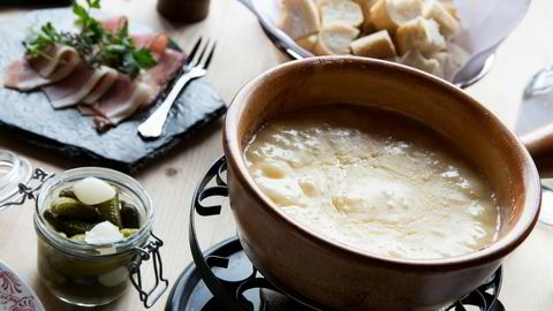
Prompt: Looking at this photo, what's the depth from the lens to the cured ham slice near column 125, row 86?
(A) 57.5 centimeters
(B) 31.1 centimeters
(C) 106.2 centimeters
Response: C

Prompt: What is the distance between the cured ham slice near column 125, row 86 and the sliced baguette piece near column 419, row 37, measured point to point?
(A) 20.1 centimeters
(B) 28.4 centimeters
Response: B

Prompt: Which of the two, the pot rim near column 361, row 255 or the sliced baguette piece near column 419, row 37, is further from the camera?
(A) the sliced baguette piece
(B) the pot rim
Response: A

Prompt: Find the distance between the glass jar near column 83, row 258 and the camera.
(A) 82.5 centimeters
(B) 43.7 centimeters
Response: A

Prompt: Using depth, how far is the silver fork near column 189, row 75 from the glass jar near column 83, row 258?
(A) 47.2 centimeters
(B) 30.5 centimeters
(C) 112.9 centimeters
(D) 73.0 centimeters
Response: B

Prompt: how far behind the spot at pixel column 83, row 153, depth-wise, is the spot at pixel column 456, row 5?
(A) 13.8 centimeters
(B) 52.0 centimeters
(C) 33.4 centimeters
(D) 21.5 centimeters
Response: D

